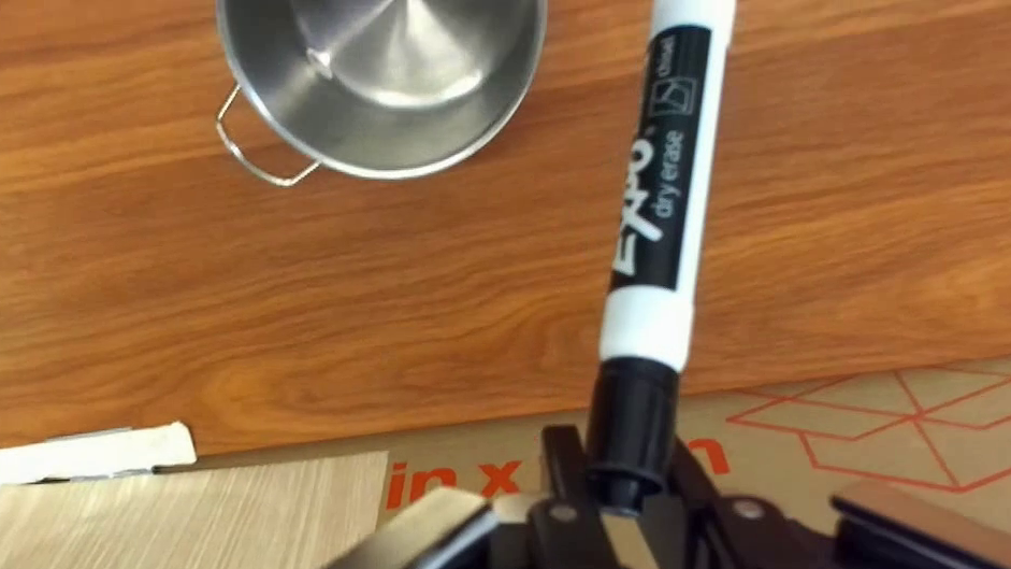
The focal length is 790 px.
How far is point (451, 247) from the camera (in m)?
0.344
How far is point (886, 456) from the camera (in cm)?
33.5
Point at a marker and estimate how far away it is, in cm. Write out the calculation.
Position in the image: (663, 183)
Endpoints: (615, 248), (699, 260)
Apparent size = √((699 - 615)² + (260 - 248)²) = 85 px
True size ≈ 1.7 cm
Distance from the camera = focal length × true size / apparent size = 790 × 1.7 / 85 = 15.8 cm
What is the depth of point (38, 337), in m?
0.381
